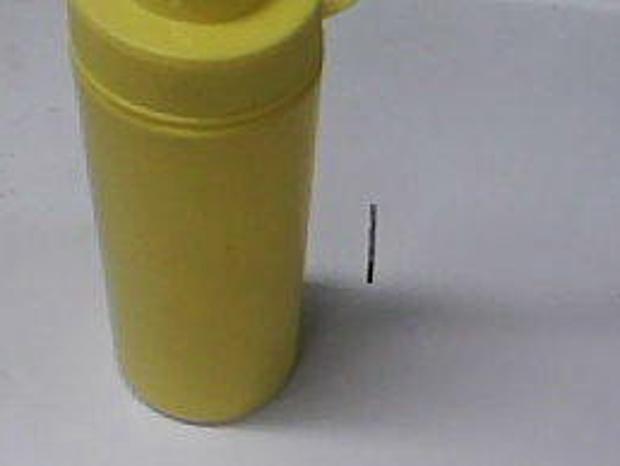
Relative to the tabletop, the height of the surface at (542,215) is 0.0 in.
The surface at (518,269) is 0.0 in above the tabletop.
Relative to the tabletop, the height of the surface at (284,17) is 6.4 in.
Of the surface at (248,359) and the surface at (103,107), the surface at (103,107) is higher.
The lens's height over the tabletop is 13.8 in.
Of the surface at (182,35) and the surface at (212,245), the surface at (182,35) is higher.
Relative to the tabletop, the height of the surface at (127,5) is 6.4 in.
